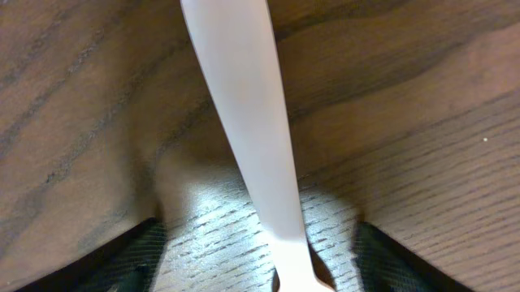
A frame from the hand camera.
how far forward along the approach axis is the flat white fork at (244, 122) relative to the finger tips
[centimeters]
0.6
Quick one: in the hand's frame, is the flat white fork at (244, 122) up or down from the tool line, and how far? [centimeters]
up by 4.3
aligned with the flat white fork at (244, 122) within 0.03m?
no
